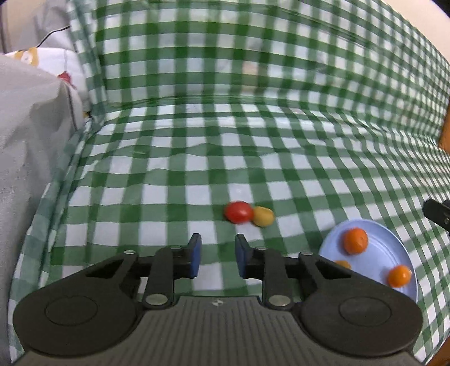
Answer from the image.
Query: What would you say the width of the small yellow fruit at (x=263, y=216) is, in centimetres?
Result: 2.8 centimetres
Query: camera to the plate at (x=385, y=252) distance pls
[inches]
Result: 9.5 inches
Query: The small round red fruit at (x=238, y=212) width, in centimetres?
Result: 3.7 centimetres
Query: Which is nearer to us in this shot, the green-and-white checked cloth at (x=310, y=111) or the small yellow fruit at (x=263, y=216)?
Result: the small yellow fruit
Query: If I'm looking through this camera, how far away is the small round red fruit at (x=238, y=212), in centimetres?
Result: 26.2 centimetres
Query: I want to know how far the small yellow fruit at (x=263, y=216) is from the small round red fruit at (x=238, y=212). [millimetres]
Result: 34 millimetres
